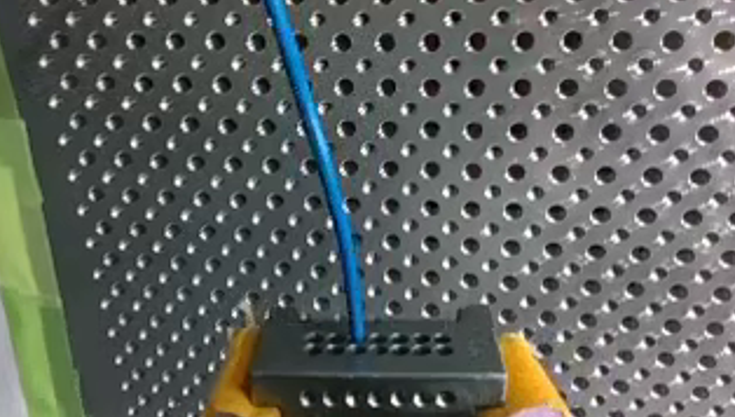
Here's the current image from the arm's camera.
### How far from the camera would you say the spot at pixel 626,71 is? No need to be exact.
31 cm

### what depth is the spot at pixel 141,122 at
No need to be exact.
36 cm

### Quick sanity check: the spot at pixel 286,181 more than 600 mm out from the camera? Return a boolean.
false

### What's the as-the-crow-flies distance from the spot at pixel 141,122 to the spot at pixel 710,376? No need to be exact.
32 cm

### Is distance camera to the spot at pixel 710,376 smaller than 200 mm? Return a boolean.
false

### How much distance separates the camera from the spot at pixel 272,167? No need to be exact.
36 cm

